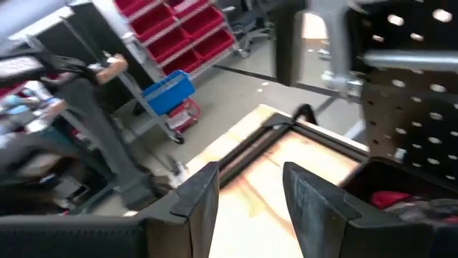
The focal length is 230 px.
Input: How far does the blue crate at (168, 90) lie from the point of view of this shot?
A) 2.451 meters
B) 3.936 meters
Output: A)
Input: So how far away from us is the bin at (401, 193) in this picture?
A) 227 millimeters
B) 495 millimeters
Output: A)
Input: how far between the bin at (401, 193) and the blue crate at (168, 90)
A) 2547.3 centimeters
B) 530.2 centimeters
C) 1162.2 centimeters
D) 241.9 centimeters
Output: D)
